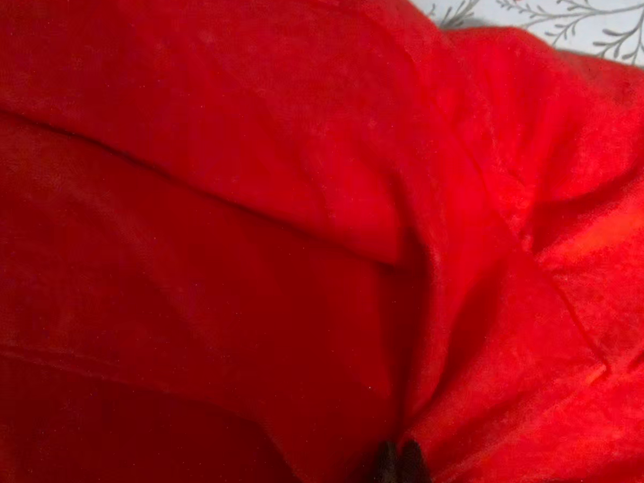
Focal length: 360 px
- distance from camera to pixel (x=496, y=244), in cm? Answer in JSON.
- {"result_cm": 9.8}
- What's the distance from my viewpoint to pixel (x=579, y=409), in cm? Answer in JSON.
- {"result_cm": 9.0}
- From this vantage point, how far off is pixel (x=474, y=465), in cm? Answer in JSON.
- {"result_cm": 9.1}
